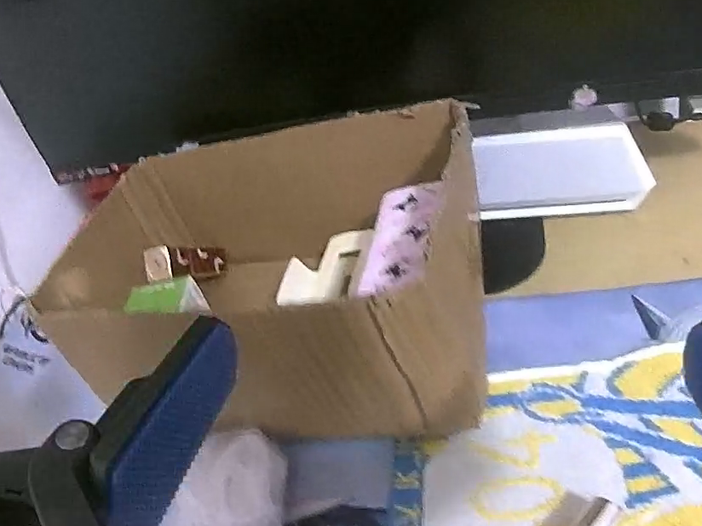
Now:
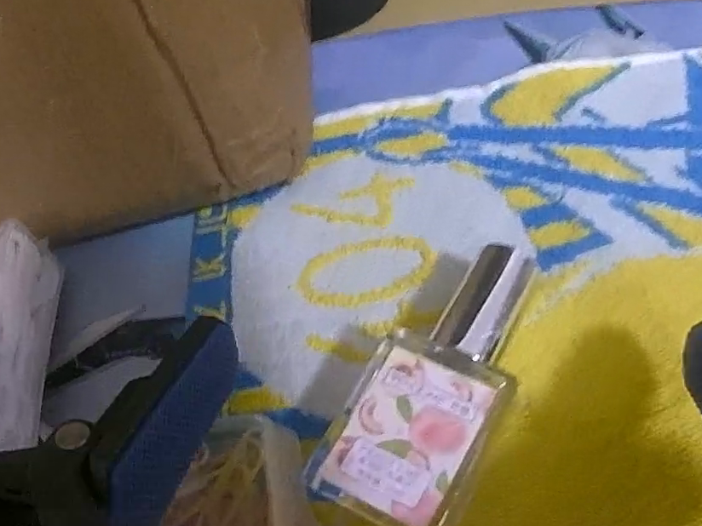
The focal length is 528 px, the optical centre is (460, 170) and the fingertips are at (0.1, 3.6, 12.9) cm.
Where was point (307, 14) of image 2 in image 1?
[483, 269]
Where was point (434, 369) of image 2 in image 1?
out of view
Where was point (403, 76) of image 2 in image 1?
[554, 345]
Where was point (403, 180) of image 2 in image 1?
[547, 435]
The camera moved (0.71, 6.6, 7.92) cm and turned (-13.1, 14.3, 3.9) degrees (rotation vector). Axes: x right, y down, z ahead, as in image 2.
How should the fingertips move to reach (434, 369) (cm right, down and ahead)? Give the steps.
Same point in image 1: out of view, so can't triangulate
Estimated depth ≈ 10.7 cm
Right of the camera ≈ -0.5 cm
Down from the camera ≈ 4.2 cm
Offset = (right, down, depth) − fingertips = (-0.5, 4.2, 10.7) − (0.1, 3.6, 12.9) = (-0.6, 0.6, -2.2) cm
Between the fingers? yes
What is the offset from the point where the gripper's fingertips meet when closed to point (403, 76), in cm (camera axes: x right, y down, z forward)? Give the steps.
Same point in image 1: (554, 345)
Lens distortion: too large to triangulate
Estimated depth ≈ 21.0 cm
Right of the camera = (x − centre x) × depth ÷ focal length = (403 − 460) × 21.0 ÷ 528 = -2.3 cm
Down from the camera = (y − centre y) × depth ÷ focal length = (76 − 170) × 21.0 ÷ 528 = -3.7 cm
Offset = (right, down, depth) − fingertips = (-2.3, -3.7, 21.0) − (0.1, 3.6, 12.9) = (-2.4, -7.3, 8.1) cm
Between the fingers? no
